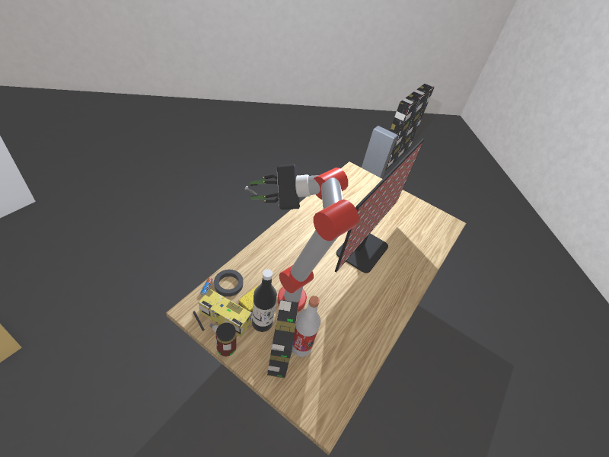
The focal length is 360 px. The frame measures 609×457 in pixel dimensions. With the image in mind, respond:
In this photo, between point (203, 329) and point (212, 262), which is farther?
point (212, 262)

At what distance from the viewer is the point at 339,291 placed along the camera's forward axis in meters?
1.464

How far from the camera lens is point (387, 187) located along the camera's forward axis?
136.0 cm

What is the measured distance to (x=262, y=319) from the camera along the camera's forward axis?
1.234 metres

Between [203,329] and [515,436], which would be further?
[515,436]

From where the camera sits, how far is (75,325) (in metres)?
2.089

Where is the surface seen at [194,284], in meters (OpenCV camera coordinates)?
(-0.720, 0.366, 2.383)

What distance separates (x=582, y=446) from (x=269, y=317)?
6.697ft

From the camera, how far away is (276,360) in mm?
1106

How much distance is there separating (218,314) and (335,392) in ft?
1.527

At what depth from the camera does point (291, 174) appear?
1223 mm

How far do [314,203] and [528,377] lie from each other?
176.2 centimetres

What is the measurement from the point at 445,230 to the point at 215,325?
118.7cm

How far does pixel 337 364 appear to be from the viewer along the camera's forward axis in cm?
125.4

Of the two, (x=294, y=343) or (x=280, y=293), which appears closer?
(x=294, y=343)

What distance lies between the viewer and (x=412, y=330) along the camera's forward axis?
2.374 m

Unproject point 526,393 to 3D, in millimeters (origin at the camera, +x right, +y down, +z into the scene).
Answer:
(1332, 989, 2183)

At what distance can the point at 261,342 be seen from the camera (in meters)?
1.271

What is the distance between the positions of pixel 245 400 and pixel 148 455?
50.2 centimetres

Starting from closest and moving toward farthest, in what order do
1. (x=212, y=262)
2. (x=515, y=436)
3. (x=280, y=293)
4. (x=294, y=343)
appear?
(x=294, y=343), (x=280, y=293), (x=515, y=436), (x=212, y=262)

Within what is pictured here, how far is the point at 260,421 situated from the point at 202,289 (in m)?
0.937

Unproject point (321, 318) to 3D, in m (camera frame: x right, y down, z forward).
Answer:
(0.064, 0.339, 1.367)

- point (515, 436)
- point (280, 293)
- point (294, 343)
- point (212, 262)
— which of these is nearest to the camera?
point (294, 343)
